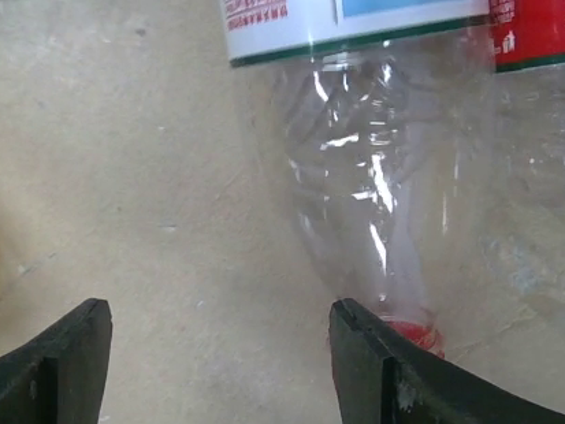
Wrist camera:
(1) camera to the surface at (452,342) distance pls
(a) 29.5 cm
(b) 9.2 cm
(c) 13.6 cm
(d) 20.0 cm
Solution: d
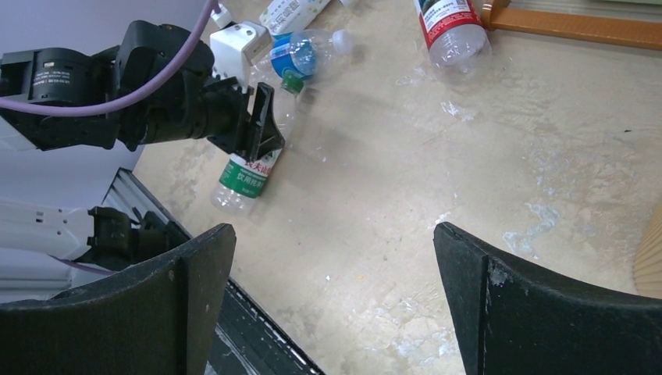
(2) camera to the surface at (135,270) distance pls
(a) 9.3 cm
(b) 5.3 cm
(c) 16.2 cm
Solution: a
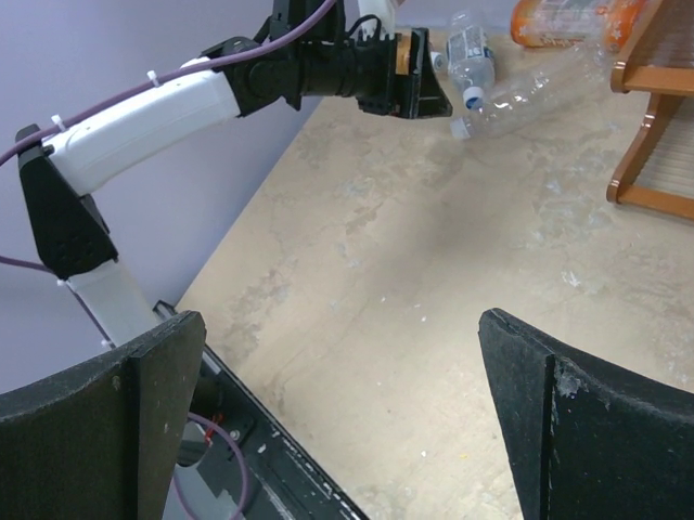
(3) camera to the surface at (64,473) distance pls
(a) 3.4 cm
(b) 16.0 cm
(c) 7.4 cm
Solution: c
